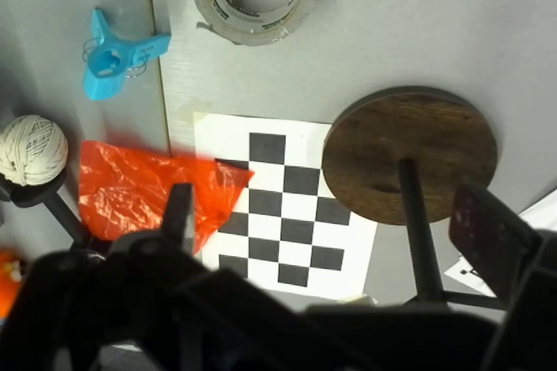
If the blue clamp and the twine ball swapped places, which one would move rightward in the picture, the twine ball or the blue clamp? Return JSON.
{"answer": "the twine ball"}
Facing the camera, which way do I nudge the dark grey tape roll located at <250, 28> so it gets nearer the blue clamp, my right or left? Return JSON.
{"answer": "right"}
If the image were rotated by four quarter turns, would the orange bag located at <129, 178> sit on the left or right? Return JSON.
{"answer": "left"}
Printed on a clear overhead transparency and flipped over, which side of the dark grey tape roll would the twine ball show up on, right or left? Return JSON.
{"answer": "right"}
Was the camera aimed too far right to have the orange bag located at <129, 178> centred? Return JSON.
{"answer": "yes"}
